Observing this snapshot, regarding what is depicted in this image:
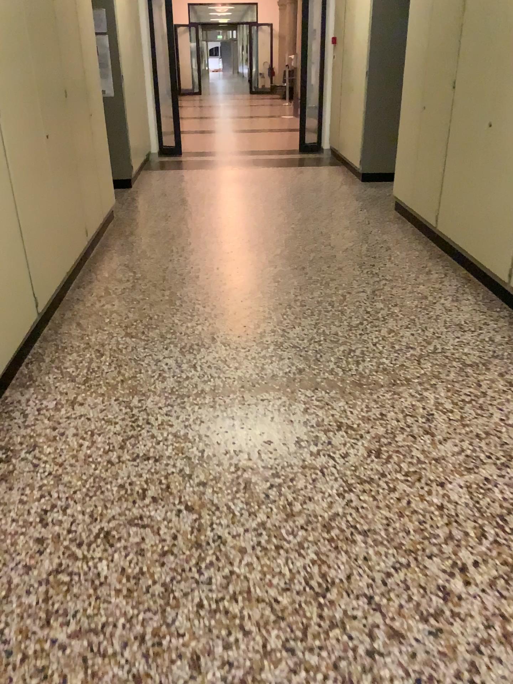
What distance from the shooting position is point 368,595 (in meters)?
1.59

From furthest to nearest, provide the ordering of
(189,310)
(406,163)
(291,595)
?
1. (406,163)
2. (189,310)
3. (291,595)

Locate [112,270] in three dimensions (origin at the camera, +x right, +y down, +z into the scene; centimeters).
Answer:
(-101, -46, 402)

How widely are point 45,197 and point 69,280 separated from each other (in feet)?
2.18

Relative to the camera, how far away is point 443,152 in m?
4.10

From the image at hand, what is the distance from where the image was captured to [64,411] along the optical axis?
2.42 meters

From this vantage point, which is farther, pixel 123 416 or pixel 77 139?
pixel 77 139

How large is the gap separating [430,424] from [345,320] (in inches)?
40.6

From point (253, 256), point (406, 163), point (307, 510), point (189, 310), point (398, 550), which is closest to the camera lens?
point (398, 550)

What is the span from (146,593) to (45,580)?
30cm

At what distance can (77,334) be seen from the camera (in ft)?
10.2

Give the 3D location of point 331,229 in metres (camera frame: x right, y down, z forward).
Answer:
(0.64, -0.88, 4.77)

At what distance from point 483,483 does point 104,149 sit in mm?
3916

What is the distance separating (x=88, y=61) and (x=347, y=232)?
236cm

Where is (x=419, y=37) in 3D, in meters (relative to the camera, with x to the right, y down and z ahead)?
(1.24, -2.24, 4.28)

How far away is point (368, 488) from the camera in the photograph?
1.98 meters

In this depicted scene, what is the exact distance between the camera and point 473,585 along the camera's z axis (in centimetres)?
162

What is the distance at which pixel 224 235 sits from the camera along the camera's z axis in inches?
184

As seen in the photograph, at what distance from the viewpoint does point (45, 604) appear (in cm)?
157

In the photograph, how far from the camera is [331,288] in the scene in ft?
12.0

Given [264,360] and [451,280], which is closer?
[264,360]

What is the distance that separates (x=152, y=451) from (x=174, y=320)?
120 centimetres

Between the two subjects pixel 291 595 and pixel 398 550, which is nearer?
pixel 291 595
